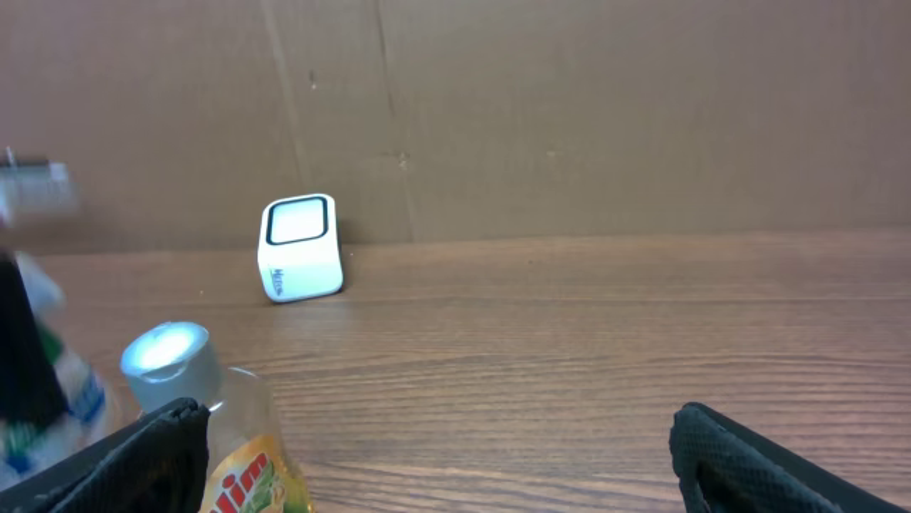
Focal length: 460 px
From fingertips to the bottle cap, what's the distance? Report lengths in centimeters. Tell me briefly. Distance from the fingertips to the bottle cap: 14.1 centimeters.
